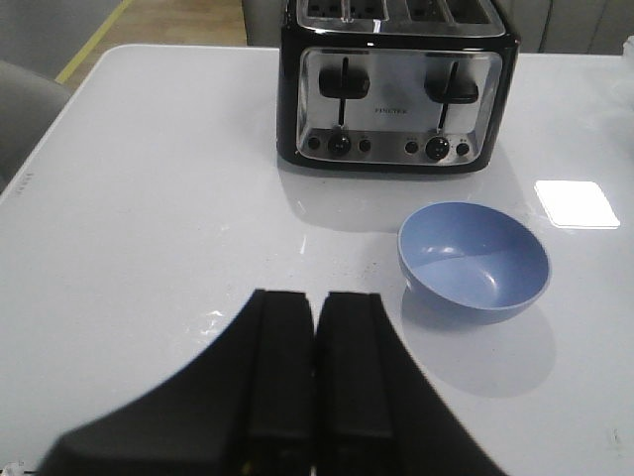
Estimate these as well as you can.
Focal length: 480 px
Query: farther from camera: pixel <17, 419> or pixel <51, 270>? Answer in JSON.
Result: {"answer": "pixel <51, 270>"}
Query: Could you tell me how far apart pixel <17, 419> and pixel <79, 345> really are? Report lengths in centimetres. Answer in JSON.
Result: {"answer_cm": 7.0}
Query: I'd like the distance from the camera to pixel <496, 221>. Report lengths in centimetres. Answer in JSON.
Result: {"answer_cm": 48.6}
Query: Can you tell me which is farther away, pixel <79, 345> or pixel <284, 168>? Answer in JSON.
Result: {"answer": "pixel <284, 168>"}
Query: What's the straight distance from pixel <357, 91> over to pixel <284, 168>? Report lengths in centimetres. Answer in JSON.
Result: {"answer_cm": 15.2}
Query: is pixel <468, 388> further away than 27 cm from cam
Answer in JSON.
Result: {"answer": true}
Query: depth from camera for pixel <357, 91>
Report lengths in centimetres. Answer in JSON.
Result: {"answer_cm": 51.3}
